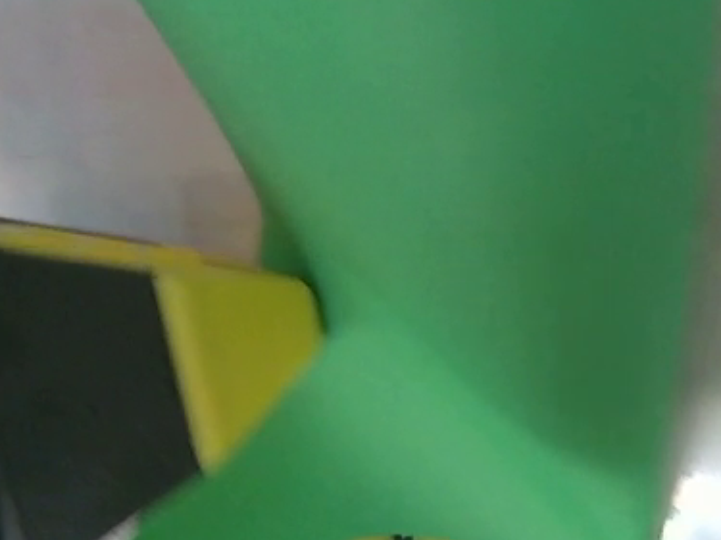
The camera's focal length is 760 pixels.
3D dist the spot at pixel (x=687, y=283) to the spot at pixel (x=49, y=452): 4.1 inches
viewer distance to the spot at pixel (x=322, y=498): 6.6 inches
depth reading for the spot at pixel (x=49, y=452): 4.9 inches
the spot at pixel (x=12, y=466) depth value: 4.8 inches
nearer the camera, the spot at pixel (x=139, y=179) or the spot at pixel (x=454, y=83): the spot at pixel (x=454, y=83)
the spot at pixel (x=687, y=283) z-depth: 4.3 inches
depth at the spot at pixel (x=72, y=502): 5.0 inches
direct distance the spot at pixel (x=139, y=179)–the spot at pixel (x=72, y=502): 3.3 inches
